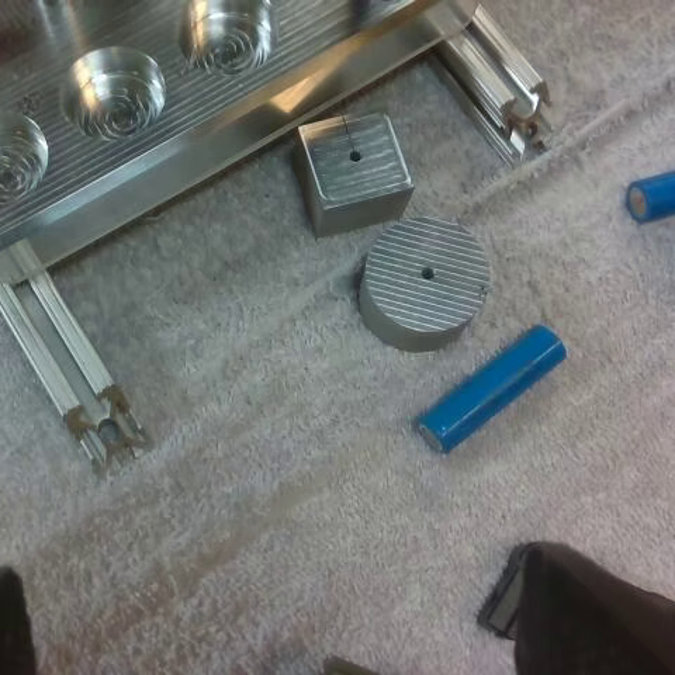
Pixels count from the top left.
Question: To slide the small square metal block at (355, 176) until it touches the blue cylinder at (464, 411), which way, right or left, must the small square metal block at (355, 176) be pushed as seen in the image?
Answer: right

Question: If the photo is trimmed a little at a time from the top, which of the small square metal block at (355, 176) or the round metal disc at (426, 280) gets cut off first?
Answer: the small square metal block

